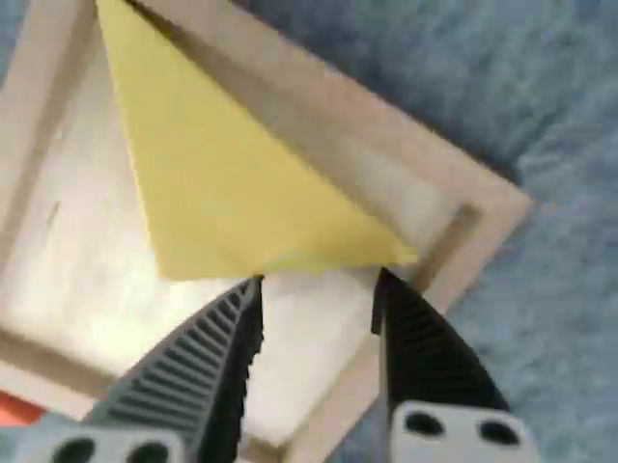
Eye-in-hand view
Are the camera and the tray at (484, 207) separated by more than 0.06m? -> Yes
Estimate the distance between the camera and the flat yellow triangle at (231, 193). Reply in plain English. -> Relative to the camera, the flat yellow triangle at (231, 193) sits at a depth of 0.110m.
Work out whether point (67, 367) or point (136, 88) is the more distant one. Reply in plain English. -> Comparing point (136, 88) and point (67, 367), the more distant object is point (67, 367).
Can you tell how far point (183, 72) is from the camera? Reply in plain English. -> In this image, the depth of point (183, 72) is roughly 0.099m.
